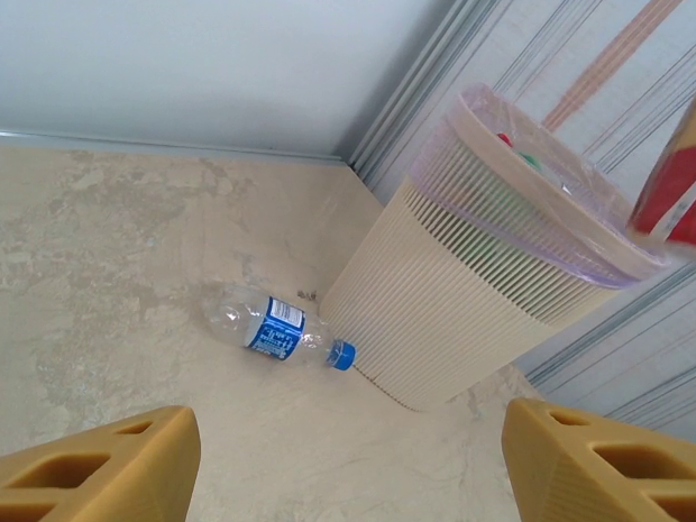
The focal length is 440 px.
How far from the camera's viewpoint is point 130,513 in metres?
0.067

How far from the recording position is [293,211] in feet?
2.231

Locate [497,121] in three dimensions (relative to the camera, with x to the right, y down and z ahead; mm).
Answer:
(185, -172, 541)

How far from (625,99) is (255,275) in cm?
59.5

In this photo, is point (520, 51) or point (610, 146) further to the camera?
point (520, 51)

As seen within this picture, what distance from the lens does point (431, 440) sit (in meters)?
0.509

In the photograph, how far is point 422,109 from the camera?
85.7cm

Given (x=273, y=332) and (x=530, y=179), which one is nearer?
(x=530, y=179)

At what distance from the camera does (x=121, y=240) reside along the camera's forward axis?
463 mm

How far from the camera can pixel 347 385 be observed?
0.497 metres

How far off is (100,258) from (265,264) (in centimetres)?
19.2

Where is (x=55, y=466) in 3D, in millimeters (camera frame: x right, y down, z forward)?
(-48, 34, 70)

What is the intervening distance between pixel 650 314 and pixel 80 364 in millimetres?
738

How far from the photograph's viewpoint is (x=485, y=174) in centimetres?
35.6

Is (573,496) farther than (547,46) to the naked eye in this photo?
No

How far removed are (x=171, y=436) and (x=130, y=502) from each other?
0.048ft

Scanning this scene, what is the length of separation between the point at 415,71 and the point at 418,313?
0.580m

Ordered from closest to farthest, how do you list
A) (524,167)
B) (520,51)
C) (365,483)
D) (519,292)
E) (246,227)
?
(524,167) → (519,292) → (365,483) → (246,227) → (520,51)

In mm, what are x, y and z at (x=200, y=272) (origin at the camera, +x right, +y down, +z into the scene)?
(-167, 13, 493)

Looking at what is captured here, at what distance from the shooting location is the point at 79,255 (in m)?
0.423

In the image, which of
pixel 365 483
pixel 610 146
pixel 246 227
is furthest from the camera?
pixel 610 146

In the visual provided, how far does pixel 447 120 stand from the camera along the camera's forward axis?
14.83 inches

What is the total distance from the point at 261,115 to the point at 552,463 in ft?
2.595
